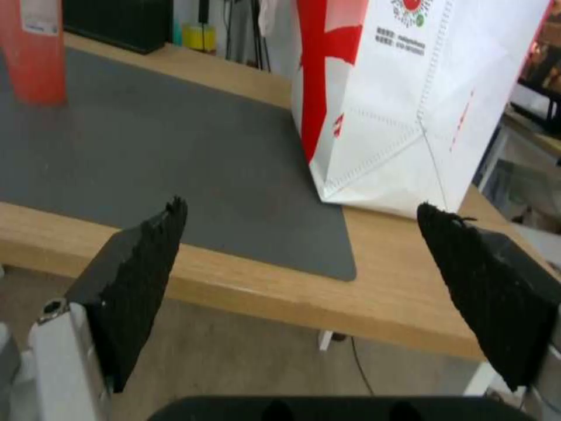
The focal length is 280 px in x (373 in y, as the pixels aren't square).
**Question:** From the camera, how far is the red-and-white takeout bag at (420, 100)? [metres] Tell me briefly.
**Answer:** Roughly 0.321 metres.

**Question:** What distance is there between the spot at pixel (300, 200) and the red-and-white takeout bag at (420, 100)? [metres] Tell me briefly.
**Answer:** ~0.165 metres

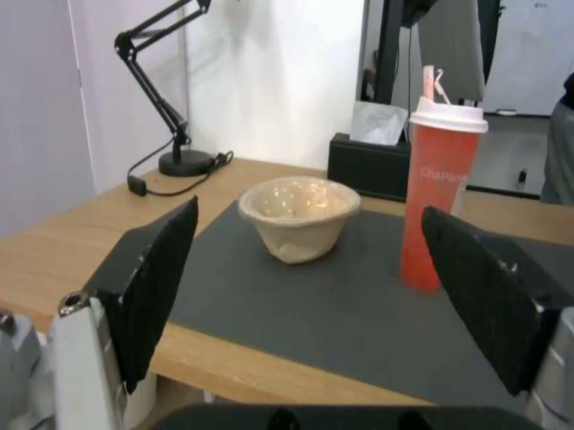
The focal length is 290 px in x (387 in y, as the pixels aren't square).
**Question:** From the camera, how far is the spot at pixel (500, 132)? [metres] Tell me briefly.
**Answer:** Roughly 2.493 metres.

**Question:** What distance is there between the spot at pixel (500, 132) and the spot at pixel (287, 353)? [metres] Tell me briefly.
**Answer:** ~2.964 metres

